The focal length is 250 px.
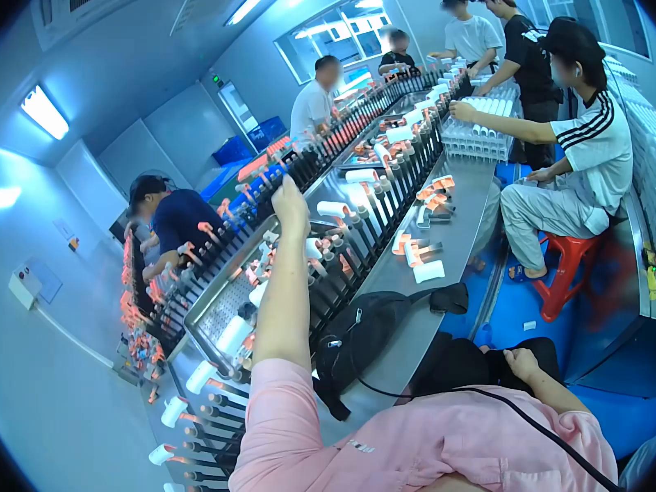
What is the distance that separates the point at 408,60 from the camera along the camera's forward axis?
1831 millimetres

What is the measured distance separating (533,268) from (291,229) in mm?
1172

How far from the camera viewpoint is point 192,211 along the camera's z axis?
3.552 feet

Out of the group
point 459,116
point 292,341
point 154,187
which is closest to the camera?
point 292,341

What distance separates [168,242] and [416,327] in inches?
46.24

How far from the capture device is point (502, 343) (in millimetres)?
948

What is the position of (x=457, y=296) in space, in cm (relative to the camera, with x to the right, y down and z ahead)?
(30.4, 12.0, 53.0)

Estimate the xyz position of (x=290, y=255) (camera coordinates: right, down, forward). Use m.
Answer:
(-0.061, 0.015, 0.403)

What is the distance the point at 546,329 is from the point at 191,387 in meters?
1.462

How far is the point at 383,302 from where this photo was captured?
1.825 feet

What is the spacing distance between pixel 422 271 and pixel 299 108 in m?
1.556

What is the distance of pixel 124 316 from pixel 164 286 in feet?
1.745

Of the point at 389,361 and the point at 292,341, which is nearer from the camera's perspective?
the point at 292,341

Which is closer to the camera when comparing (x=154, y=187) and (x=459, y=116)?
(x=459, y=116)

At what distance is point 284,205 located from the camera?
1.440 feet

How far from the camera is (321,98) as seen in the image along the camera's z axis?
1620 millimetres

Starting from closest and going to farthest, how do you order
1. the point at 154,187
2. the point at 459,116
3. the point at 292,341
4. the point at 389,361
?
the point at 292,341 → the point at 389,361 → the point at 459,116 → the point at 154,187

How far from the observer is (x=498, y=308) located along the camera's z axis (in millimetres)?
1133

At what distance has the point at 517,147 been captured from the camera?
142.6 centimetres

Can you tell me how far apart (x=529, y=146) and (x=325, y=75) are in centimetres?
150.3

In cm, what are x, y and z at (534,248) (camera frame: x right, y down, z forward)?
(94.0, 1.7, 86.4)

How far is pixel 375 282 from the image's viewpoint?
681 millimetres
